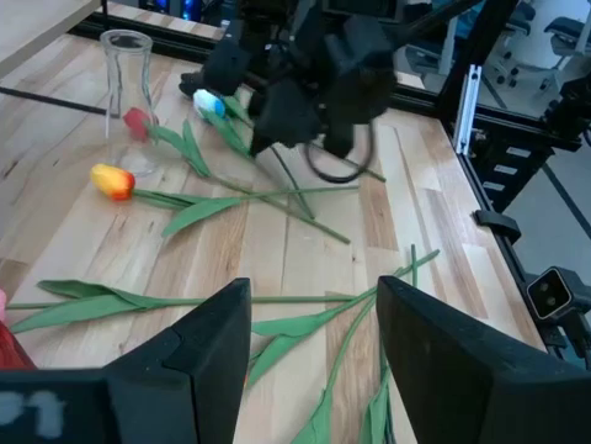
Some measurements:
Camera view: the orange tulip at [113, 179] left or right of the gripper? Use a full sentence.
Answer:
Relative to the gripper, the orange tulip at [113, 179] is on the left.
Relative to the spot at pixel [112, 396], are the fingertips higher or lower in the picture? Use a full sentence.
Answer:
In the picture, the fingertips appear higher than the spot at pixel [112, 396].
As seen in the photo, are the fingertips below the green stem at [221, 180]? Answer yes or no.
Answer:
Yes.
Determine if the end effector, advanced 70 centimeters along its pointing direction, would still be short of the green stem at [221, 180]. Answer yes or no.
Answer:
no
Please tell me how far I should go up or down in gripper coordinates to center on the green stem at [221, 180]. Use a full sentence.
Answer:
The up/down move of the end effector in its own frame that lines it up with the green stem at [221, 180] is 5.7 centimeters down.
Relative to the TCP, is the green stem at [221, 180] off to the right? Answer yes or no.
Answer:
no
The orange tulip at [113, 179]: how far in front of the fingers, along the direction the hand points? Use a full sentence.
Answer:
The gripper's remaining advance to be level with the orange tulip at [113, 179] is 30.4 centimeters.
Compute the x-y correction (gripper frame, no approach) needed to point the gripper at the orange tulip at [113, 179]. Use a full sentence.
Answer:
To center the orange tulip at [113, 179] on the tool axis, the gripper moves 18.5 centimeters left and 4.0 centimeters down.
